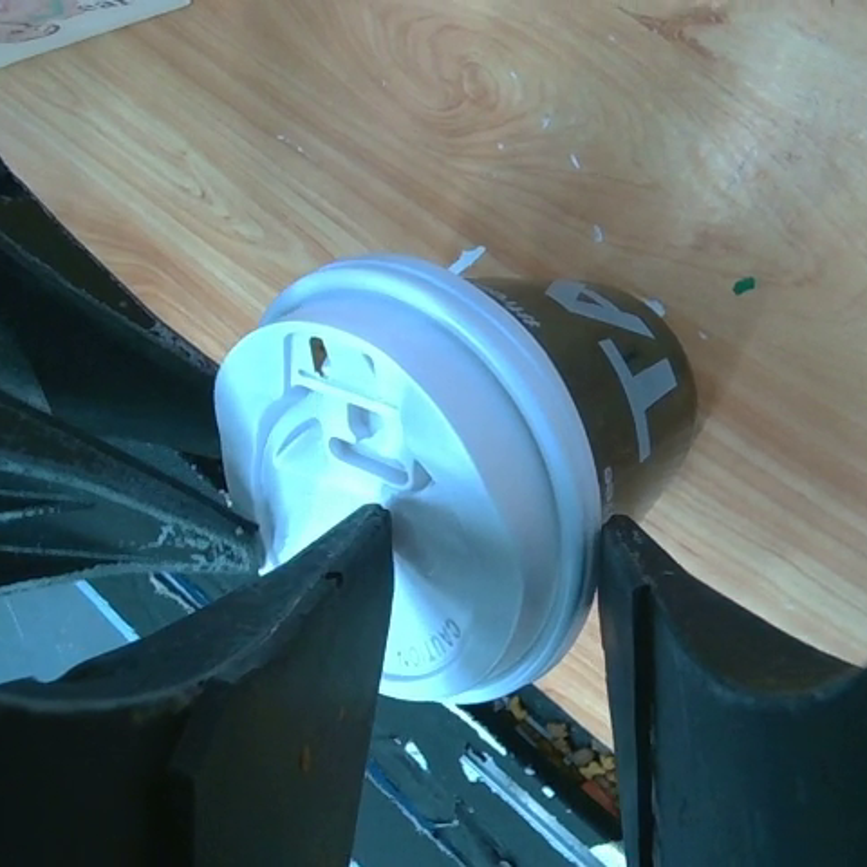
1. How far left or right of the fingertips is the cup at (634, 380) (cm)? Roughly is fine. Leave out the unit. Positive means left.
-3
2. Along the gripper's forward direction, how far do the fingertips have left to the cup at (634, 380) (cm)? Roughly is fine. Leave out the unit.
4
